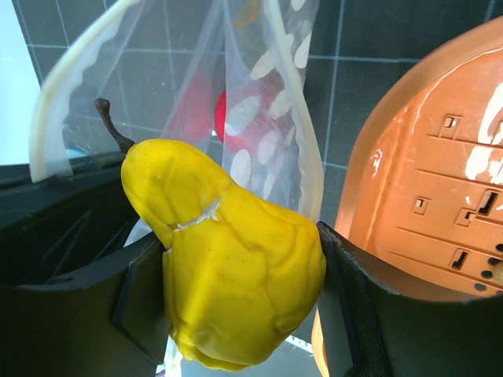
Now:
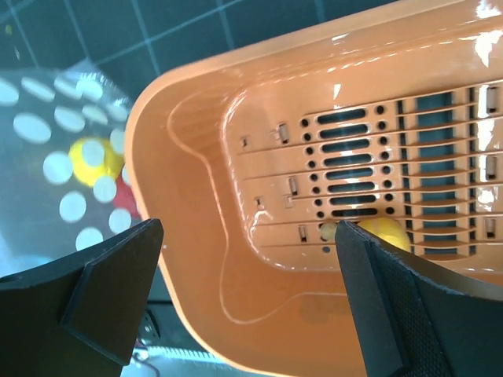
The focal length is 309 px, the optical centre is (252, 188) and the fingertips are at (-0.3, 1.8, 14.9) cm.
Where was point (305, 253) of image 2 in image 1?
[447, 280]
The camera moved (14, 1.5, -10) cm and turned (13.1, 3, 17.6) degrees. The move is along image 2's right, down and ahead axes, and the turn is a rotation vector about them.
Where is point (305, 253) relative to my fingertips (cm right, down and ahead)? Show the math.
Match in image 1: (447, 280)
Lens distortion: small
Corrected for the turn = (447, 280) rotated by (-13.1, -3, -17.6) degrees = (469, 291)
Shift in x = 469 − 305 = 164 px
Pixels from centre = 469 − 252 = 217 px
Depth = (focal length × move right − pixels from centre × move ahead) ÷ shift = (309 × 14 − 217 × (-10)) ÷ 164 = (4326 − (-2170)) ÷ 164 = 6496 ÷ 164 = 39.6 cm
Right of the camera = (x − centre x) × depth ÷ focal length = (305 − 252) × 39.6 ÷ 309 = 6.8 cm
Down from the camera = (y − centre y) × depth ÷ focal length = (253 − 188) × 39.6 ÷ 309 = 8.3 cm
From the fingertips = (right, down, depth) − fingertips = (6.8, 8.3, 39.6) − (-0.3, 1.8, 14.9) = (7.1, 6.5, 24.7) cm
If I closed now, would that point be between the fingertips? no
